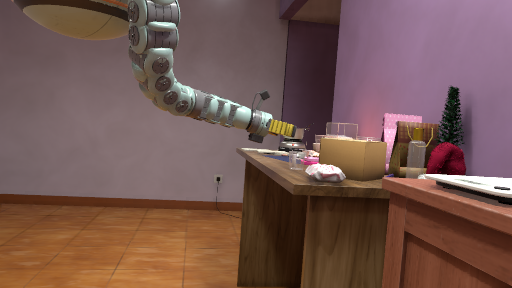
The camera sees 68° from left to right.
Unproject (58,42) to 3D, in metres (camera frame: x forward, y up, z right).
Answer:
(3.449, 0.928, -1.807)

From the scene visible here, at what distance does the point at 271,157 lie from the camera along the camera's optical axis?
1.539m

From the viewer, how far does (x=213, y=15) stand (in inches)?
143.91

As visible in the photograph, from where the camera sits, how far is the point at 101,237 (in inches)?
106.09

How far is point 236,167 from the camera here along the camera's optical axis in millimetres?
3781

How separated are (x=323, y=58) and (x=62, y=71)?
2.510 meters

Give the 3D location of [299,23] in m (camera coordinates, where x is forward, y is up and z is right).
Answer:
(3.795, 1.213, 0.438)

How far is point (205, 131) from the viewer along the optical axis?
371.0cm

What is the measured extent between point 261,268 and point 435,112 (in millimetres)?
1270

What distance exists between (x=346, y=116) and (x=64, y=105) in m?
2.735

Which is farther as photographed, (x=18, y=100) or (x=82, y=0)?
(x=18, y=100)

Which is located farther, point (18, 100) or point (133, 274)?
point (18, 100)

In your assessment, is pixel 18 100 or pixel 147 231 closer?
pixel 147 231

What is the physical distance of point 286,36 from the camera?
3.782 meters

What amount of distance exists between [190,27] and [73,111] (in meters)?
1.350

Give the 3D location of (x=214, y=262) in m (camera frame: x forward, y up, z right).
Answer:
(2.369, -0.744, -0.261)

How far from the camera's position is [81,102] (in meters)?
3.511

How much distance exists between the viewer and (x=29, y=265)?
212.3 cm

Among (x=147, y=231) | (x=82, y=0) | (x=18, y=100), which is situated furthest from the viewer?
(x=18, y=100)

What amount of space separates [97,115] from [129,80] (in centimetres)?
44.4

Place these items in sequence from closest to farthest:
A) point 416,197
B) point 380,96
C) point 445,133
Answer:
1. point 416,197
2. point 445,133
3. point 380,96

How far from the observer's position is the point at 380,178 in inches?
41.81

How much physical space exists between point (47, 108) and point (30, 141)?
0.340 meters
